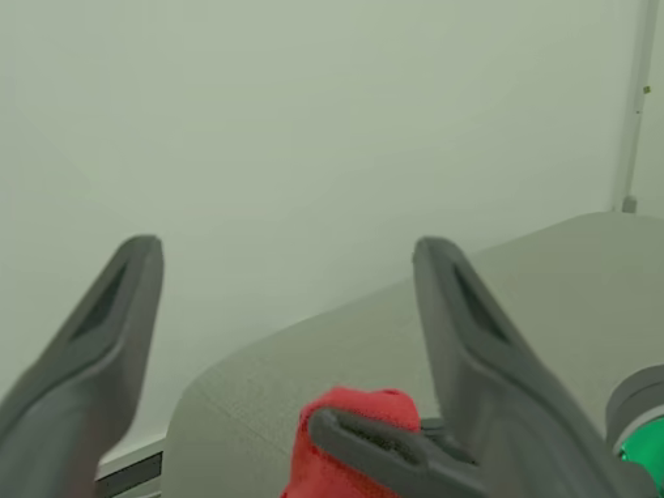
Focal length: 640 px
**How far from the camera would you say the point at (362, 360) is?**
27.6 inches

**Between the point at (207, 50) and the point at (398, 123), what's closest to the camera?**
the point at (207, 50)

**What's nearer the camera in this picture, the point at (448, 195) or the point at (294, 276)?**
the point at (294, 276)

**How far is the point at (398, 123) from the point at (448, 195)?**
9.3 inches

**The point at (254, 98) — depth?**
36.4 inches

